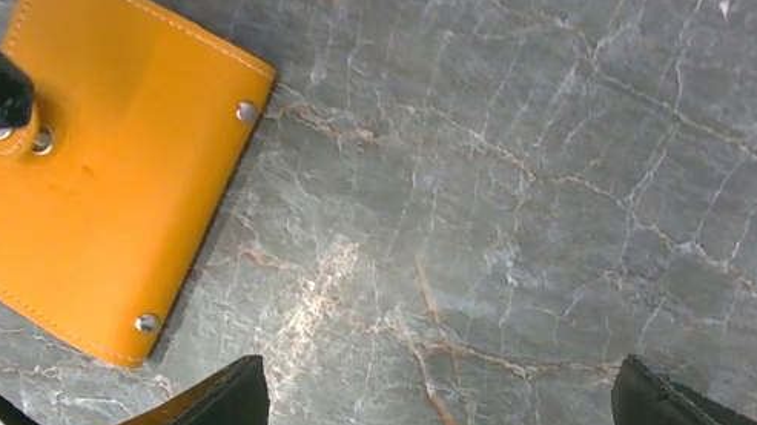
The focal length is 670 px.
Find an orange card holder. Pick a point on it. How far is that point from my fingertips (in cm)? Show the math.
Where the fingertips would meet: at (439, 368), depth: about 15.0 cm
Orange card holder: at (82, 198), depth: about 20.2 cm
Forward = object depth - fingertip depth = 20.2 - 15.0 = 5.2 cm
Right of the fingertips: about -11.0 cm
Down from the fingertips: about -4.6 cm
Straight-line distance = sqrt(forward^2 + right^2 + down^2) = sqrt(5.2^2 + (-11.0)^2 + (-4.6)^2) = 13.0 cm
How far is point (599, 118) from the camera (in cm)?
19.0
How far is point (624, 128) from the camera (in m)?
0.189
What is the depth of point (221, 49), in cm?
19.5
